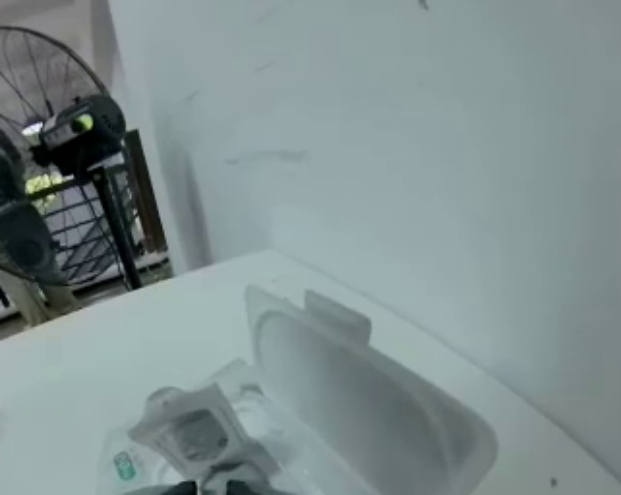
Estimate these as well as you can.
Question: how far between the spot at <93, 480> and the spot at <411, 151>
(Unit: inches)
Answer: about 12.6 inches

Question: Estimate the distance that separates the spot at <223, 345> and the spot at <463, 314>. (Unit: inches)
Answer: about 7.7 inches

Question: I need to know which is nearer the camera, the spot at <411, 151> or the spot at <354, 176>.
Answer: the spot at <411, 151>

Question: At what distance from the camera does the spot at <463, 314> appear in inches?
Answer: about 8.8 inches

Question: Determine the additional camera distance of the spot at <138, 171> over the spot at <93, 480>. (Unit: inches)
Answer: about 92.1 inches

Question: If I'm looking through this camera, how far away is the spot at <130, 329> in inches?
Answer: about 10.3 inches

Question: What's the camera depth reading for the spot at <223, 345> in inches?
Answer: about 9.2 inches

